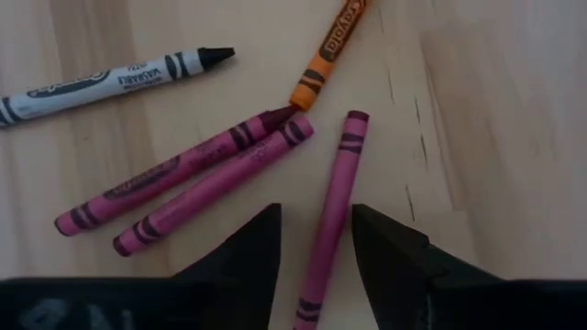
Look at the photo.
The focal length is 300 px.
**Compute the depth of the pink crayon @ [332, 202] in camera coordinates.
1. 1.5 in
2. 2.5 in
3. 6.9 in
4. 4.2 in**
4. 4.2 in

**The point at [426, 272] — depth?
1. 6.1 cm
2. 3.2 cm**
1. 6.1 cm

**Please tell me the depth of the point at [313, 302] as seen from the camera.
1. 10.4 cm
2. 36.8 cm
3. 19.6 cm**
1. 10.4 cm

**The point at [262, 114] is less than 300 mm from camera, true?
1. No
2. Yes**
2. Yes

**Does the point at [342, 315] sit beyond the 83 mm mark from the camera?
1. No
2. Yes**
2. Yes

